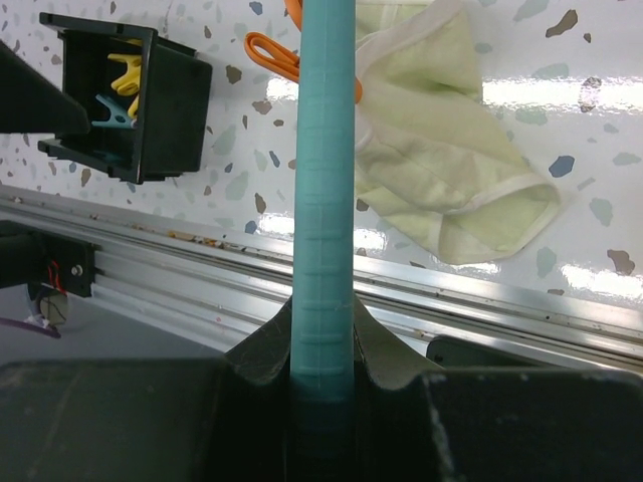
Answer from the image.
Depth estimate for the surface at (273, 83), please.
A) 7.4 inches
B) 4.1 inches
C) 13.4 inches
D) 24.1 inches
C)
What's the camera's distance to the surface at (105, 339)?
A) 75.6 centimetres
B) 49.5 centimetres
B)
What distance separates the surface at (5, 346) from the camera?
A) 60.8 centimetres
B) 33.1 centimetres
A)
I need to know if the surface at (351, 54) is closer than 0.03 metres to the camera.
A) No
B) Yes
A)
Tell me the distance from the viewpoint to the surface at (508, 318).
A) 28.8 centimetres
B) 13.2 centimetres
A)
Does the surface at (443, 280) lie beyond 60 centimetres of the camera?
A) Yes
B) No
B)
